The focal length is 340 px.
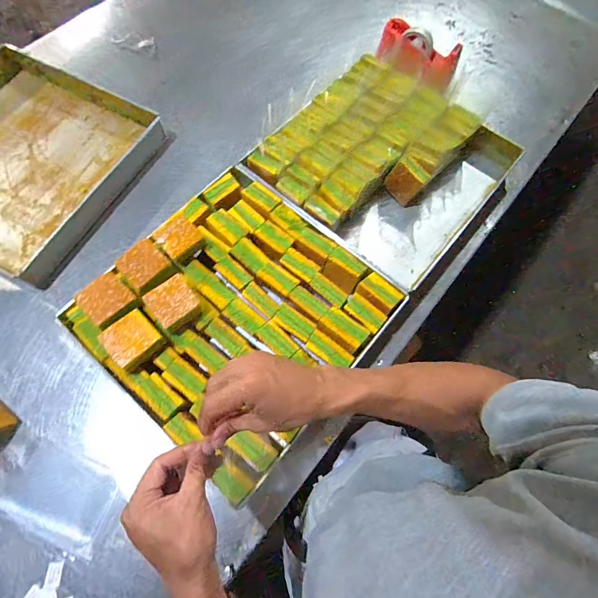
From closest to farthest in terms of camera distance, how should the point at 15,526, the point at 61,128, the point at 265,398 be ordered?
1. the point at 265,398
2. the point at 15,526
3. the point at 61,128

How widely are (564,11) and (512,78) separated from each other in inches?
12.39

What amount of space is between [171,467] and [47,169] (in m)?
0.772

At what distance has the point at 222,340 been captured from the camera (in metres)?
0.564

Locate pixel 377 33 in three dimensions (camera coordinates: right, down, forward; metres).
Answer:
(0.213, -0.724, 0.926)

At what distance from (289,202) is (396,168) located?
239 mm

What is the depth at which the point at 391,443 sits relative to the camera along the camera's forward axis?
0.555 metres

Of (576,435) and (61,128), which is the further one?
(61,128)

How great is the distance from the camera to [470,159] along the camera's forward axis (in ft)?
2.604

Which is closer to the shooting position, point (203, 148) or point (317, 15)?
point (203, 148)

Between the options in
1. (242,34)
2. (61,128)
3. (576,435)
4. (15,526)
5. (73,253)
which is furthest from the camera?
(242,34)

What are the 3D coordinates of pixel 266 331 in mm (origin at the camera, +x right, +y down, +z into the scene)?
(-55, 55, 582)

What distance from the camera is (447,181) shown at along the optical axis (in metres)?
0.769

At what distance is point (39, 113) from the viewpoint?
32.00 inches

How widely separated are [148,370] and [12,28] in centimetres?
144.8

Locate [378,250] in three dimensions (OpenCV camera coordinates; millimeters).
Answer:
(168, -102, 717)

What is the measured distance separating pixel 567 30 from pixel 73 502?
1.675 meters

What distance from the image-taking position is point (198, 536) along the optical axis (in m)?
0.290

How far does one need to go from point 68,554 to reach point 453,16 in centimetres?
149.6

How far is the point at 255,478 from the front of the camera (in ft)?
1.674

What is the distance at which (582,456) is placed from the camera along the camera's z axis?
0.700ft

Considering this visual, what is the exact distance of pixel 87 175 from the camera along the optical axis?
0.768m

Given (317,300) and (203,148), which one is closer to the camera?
(317,300)
